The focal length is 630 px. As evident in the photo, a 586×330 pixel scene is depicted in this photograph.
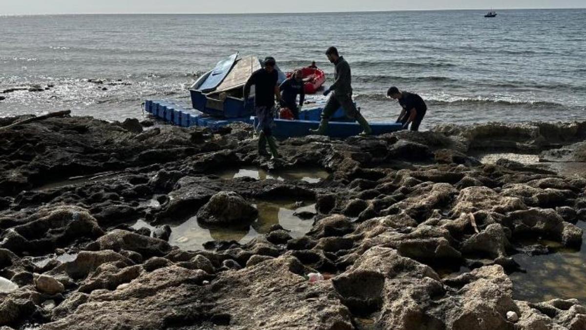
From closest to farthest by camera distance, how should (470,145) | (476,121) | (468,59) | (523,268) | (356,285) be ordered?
(356,285)
(523,268)
(470,145)
(476,121)
(468,59)

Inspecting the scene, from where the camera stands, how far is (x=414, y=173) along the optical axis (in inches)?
409

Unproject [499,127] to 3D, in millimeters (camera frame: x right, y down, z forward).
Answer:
(4956, -901, 14984)

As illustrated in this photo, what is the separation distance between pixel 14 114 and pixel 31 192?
47.5 feet

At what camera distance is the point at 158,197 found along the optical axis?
10117 millimetres

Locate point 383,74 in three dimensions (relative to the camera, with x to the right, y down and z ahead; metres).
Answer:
(5.09, -5.10, 35.12)

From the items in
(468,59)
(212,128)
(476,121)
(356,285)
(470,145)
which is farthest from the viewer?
(468,59)

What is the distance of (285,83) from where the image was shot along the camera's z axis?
1603 cm

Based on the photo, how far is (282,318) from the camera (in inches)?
206

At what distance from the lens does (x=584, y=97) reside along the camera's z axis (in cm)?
2617

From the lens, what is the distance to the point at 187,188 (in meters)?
10.1

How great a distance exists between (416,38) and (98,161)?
5819 cm

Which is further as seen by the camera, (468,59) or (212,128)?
(468,59)

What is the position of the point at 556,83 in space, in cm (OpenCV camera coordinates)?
(1246, -385, 2952)

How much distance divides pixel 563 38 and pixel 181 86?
44504 mm

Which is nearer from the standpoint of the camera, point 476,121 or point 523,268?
point 523,268

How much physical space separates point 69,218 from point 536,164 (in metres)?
9.12

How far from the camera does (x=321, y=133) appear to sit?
14680 mm

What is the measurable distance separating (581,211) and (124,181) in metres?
7.29

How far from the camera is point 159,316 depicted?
545cm

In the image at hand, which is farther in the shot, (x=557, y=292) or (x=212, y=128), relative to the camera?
(x=212, y=128)

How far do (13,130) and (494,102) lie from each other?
1810 cm

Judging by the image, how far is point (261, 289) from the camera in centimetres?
583
